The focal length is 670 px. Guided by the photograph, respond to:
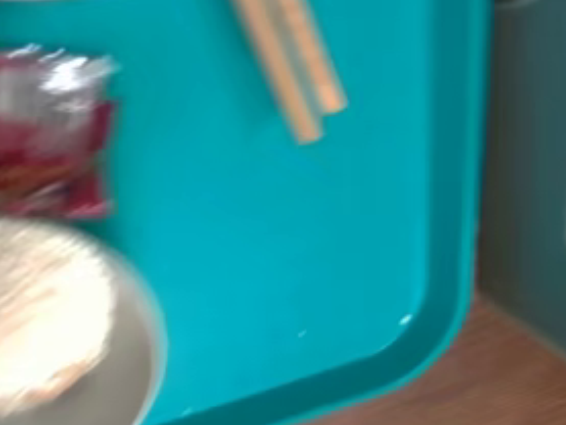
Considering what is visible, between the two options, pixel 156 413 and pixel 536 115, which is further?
pixel 156 413

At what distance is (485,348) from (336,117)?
6.69 inches

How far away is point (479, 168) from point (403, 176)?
0.103ft

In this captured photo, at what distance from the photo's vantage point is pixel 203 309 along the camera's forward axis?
291 mm

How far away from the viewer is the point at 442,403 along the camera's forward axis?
0.38 meters

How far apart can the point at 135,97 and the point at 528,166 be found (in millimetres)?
165

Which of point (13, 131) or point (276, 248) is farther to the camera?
point (276, 248)

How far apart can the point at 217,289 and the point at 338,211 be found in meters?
0.06

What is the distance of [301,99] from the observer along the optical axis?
0.23m

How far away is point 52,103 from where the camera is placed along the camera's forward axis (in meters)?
0.23

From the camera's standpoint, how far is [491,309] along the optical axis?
0.36 meters

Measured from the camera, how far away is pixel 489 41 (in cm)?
28.2

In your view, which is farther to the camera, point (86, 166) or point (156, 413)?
point (156, 413)

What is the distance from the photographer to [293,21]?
0.22 meters

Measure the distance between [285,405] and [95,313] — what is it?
0.372 ft

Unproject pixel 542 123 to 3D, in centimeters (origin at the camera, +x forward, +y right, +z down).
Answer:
(27.7, 10.1, -3.4)

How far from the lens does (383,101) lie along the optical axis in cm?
28.3

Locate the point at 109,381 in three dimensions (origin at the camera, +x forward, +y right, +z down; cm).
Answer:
(25.8, -7.0, 6.8)

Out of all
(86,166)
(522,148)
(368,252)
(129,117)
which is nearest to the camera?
(86,166)

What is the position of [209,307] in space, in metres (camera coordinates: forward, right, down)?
(0.292, -0.033, 0.042)

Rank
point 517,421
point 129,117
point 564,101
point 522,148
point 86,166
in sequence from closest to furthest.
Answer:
point 86,166, point 129,117, point 564,101, point 522,148, point 517,421

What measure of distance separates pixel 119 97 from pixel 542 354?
0.28m

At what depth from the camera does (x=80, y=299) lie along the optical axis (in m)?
0.25
